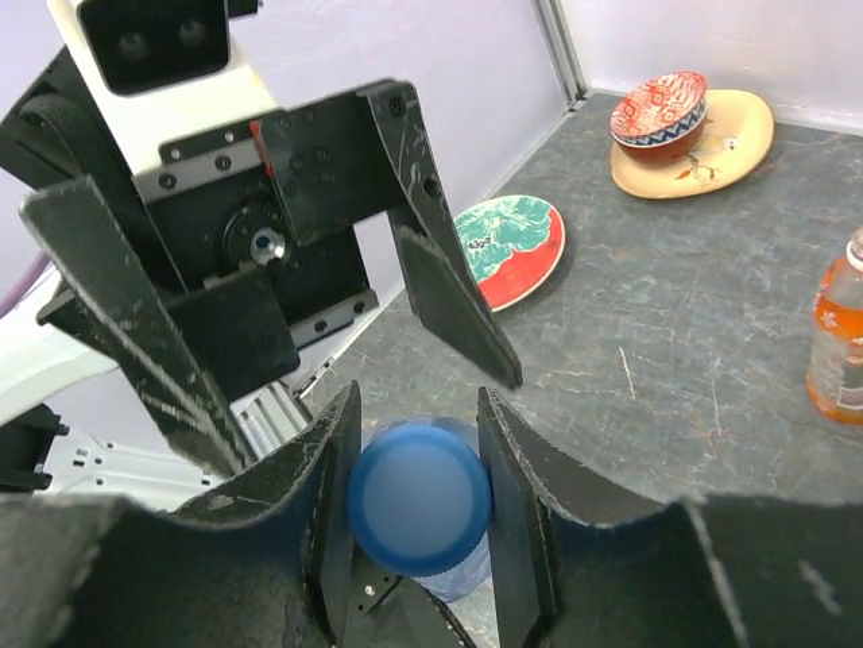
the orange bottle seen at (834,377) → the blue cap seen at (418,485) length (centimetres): 43.3
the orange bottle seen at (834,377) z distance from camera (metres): 0.407
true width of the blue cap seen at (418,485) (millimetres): 31
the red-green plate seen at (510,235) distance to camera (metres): 0.774
